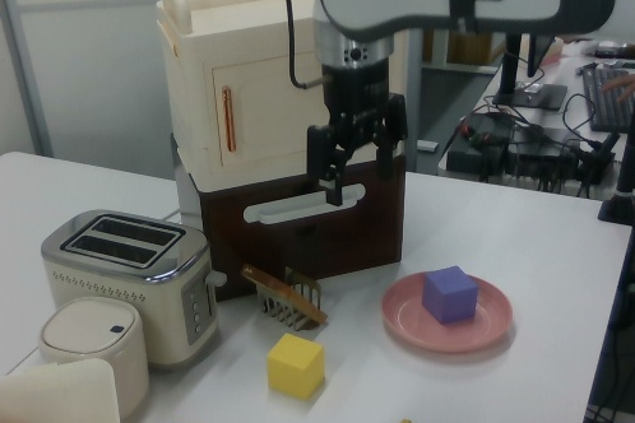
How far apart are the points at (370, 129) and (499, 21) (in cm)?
28.8
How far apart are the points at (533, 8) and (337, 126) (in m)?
0.299
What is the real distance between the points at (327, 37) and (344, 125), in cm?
10.4
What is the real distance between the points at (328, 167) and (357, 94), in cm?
8.8
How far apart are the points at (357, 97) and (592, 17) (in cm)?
29.7
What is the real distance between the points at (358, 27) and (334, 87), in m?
0.162
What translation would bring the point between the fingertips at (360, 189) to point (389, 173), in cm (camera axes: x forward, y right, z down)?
1.1, 3.9, -2.0
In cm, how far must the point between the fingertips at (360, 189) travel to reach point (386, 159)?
5.0
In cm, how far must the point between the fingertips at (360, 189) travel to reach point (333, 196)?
5.6
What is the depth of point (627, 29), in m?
0.611
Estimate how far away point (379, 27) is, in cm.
70.1
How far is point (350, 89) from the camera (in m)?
0.861
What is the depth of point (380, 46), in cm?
83.7
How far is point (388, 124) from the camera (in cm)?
96.6
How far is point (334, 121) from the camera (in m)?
0.893
